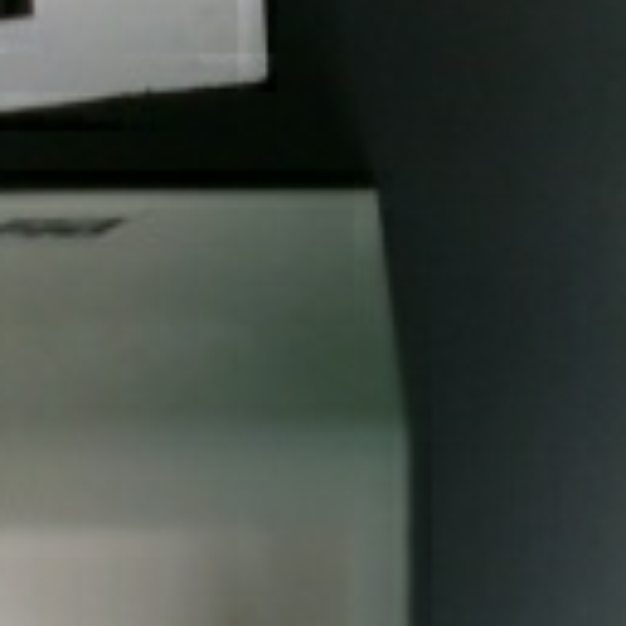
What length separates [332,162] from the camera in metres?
0.173

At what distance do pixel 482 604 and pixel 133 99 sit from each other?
0.341 feet

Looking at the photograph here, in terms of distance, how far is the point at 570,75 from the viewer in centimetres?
16.9

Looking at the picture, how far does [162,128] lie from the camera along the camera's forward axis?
0.572 ft

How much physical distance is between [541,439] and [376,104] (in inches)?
2.29

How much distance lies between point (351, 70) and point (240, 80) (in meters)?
0.025

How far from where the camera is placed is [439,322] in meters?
0.175

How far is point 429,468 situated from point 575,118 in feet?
0.181

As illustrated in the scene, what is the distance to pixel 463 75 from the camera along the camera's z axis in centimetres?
17.0

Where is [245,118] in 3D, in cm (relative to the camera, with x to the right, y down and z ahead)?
(-1.5, -2.4, 17.3)

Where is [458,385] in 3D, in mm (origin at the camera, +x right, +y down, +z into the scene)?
(34, 9, 176)

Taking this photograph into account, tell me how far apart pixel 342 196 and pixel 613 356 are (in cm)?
6.6

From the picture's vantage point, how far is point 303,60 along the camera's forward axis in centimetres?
17.2

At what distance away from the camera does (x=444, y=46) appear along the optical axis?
17.0 cm

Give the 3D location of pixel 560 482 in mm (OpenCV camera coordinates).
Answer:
(58, 22, 177)

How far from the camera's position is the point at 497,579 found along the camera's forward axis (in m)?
0.180

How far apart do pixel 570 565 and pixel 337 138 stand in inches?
3.12

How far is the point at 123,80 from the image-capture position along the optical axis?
17.3 centimetres
